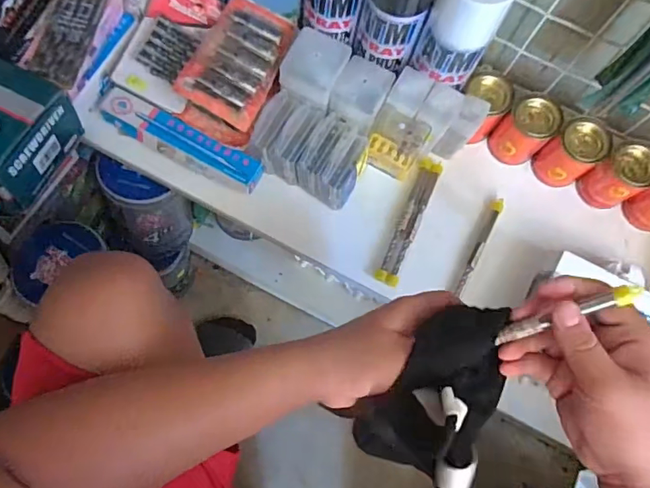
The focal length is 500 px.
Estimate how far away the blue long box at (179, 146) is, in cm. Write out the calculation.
Endpoints: (99, 100), (259, 181)
Physical span ≈ 21.1 cm
Span in the image = sqrt((259 - 99)^2 + (181 - 100)^2) = 179 px
Depth = focal length * physical span / span in the image = 500 * 21.1 / 179 = 58.9 cm
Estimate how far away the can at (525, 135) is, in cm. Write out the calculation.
Endpoints: (495, 159), (553, 101)
Physical span ≈ 9.3 cm
Span in the image = sqrt((553 - 495)^2 + (159 - 101)^2) = 82 px
Depth = focal length * physical span / span in the image = 500 * 9.3 / 82 = 56.7 cm
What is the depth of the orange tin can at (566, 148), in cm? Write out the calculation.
Endpoints: (601, 123), (542, 183)
Physical span ≈ 9.5 cm
Span in the image = sqrt((601 - 542)^2 + (183 - 123)^2) = 84 px
Depth = focal length * physical span / span in the image = 500 * 9.5 / 84 = 56.5 cm
